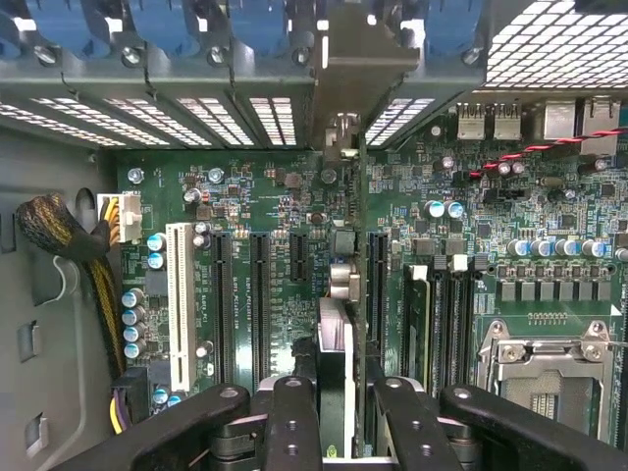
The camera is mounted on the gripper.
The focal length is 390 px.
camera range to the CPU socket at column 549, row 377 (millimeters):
209
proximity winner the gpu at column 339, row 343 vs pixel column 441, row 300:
gpu at column 339, row 343
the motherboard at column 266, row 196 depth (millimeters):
202
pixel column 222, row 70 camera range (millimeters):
92
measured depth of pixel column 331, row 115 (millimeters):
125
